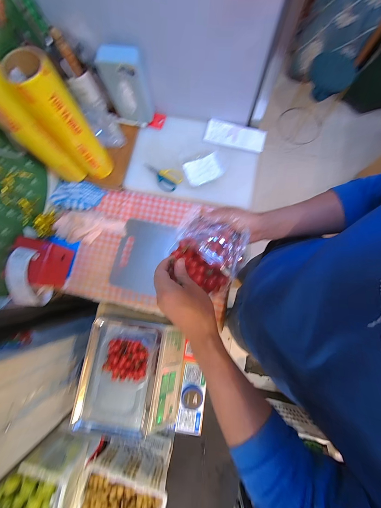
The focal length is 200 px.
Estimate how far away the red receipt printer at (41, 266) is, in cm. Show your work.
Endpoints: (13, 250), (75, 250)
Real size ~ 18.9 cm
Size in pixels = 75 - 13 = 62 px
Distance from the camera = focal length * real size / size in pixels = 200 * 18.9 / 62 = 61.0 cm
